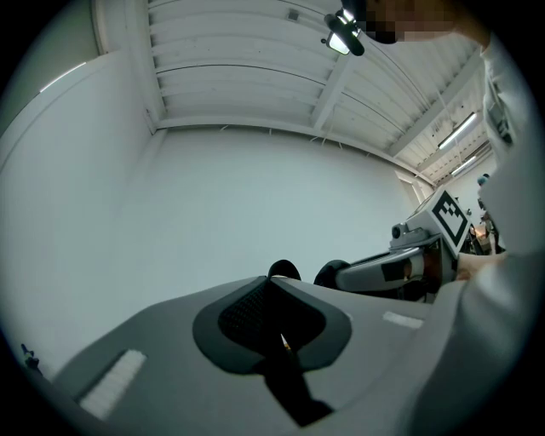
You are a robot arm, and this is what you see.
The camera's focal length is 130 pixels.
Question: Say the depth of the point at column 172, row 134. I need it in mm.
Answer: Around 1217 millimetres.

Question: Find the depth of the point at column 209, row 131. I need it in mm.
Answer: Depth: 1341 millimetres.

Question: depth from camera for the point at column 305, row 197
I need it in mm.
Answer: Around 1221 millimetres.

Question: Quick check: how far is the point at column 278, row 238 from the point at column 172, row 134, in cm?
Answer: approx 179.1 centimetres

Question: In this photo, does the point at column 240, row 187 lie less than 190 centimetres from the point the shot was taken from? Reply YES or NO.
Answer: YES

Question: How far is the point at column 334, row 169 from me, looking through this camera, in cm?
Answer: About 150.6 centimetres from the camera.

